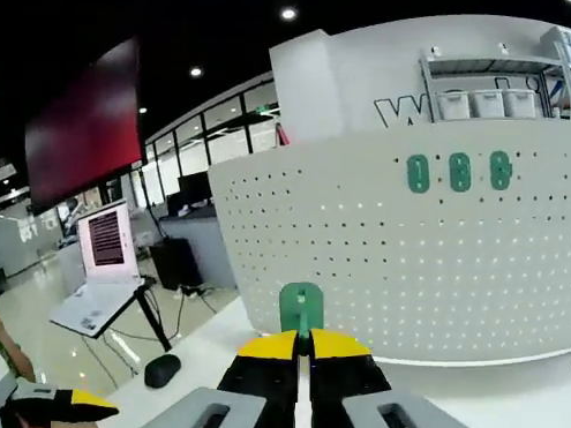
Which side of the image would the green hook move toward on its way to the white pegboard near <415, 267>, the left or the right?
right

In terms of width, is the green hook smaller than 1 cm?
No.

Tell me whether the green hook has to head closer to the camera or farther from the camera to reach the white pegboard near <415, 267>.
farther

